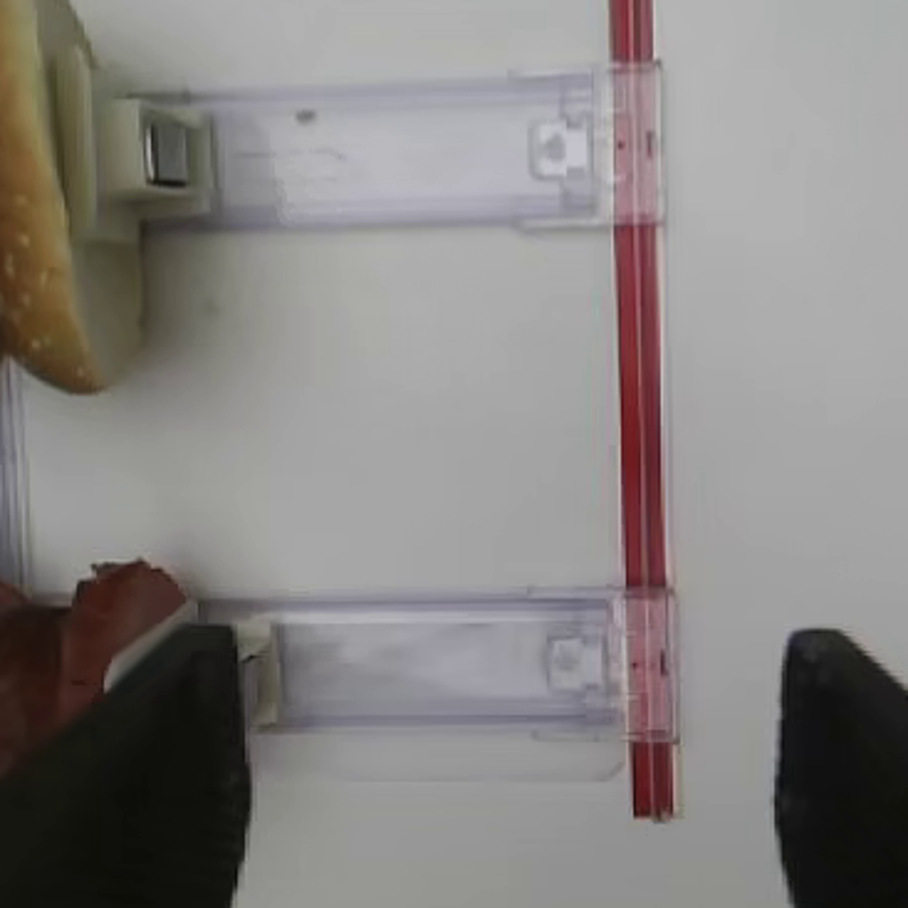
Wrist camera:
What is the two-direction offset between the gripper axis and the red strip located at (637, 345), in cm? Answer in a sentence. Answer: The alignment correction needed for the red strip located at (637, 345) in the end effector's frame is 3.1 centimeters to the right and 2.5 centimeters down.
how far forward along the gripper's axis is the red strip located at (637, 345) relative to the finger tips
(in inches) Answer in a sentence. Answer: Counting only the direction the gripper points, the red strip located at (637, 345) is ahead of the jaw tips by 7.1 inches.
